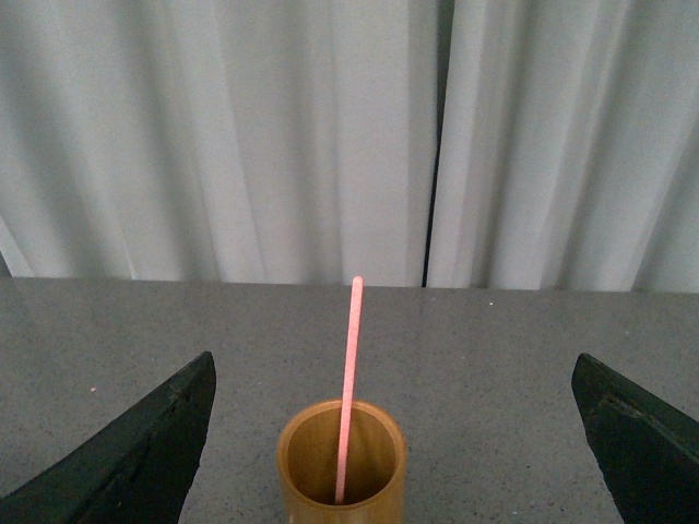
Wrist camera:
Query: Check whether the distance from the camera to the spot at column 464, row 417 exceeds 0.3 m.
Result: yes
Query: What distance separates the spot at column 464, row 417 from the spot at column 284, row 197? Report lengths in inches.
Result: 14
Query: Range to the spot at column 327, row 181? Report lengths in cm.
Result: 62
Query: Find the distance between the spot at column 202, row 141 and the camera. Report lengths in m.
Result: 0.57
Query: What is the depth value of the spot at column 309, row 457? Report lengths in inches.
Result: 12
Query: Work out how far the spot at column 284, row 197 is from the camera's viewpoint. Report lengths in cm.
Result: 61
